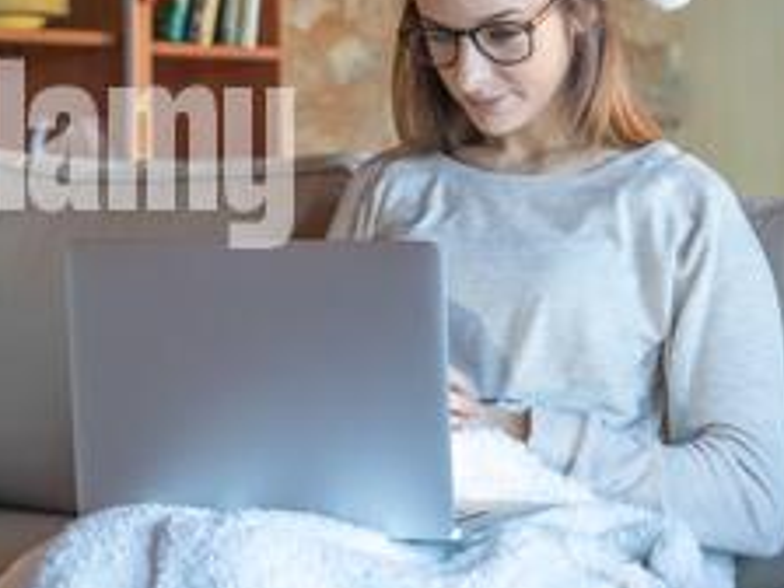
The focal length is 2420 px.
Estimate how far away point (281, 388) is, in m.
1.81
